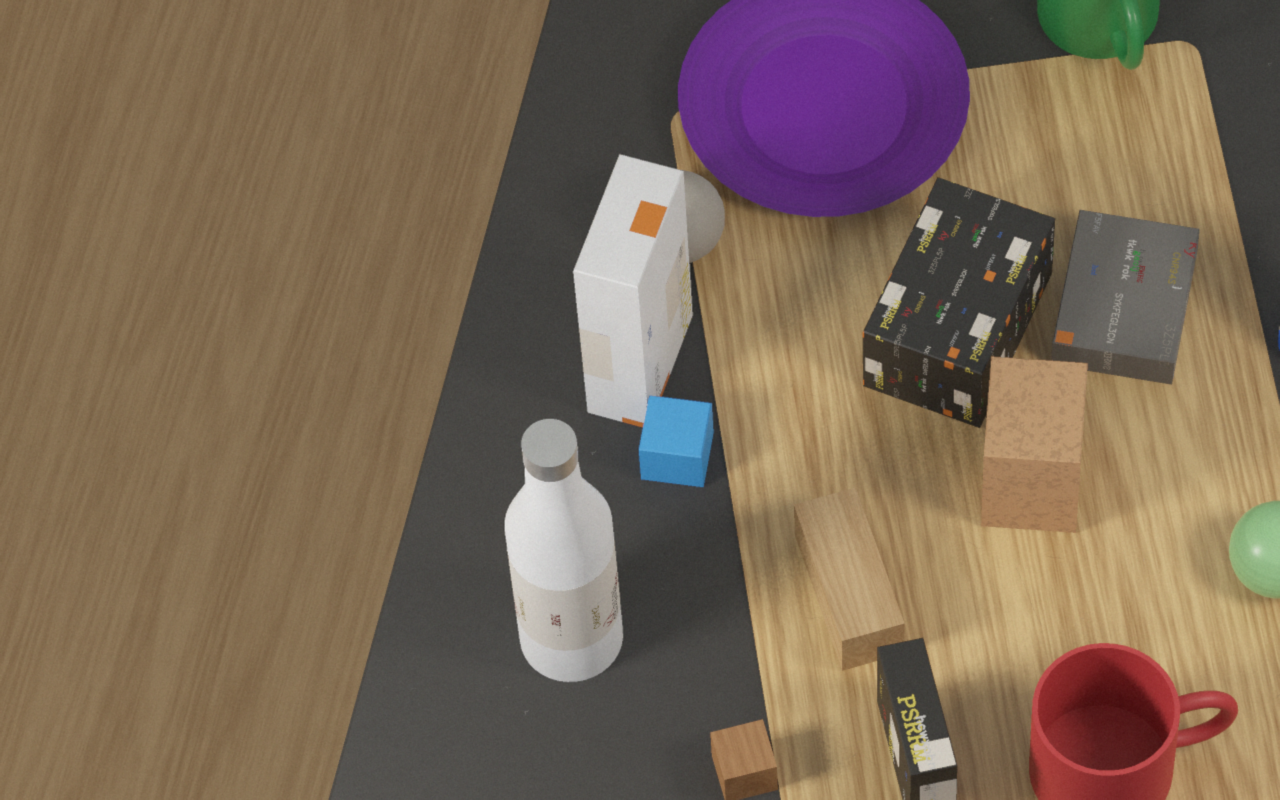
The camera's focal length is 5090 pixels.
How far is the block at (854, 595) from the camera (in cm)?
298.2
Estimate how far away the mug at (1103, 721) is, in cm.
287.3
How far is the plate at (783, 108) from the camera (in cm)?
311.7
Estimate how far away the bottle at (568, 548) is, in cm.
285.4
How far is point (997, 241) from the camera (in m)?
3.004
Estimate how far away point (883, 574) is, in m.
2.929
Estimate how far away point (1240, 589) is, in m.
2.958
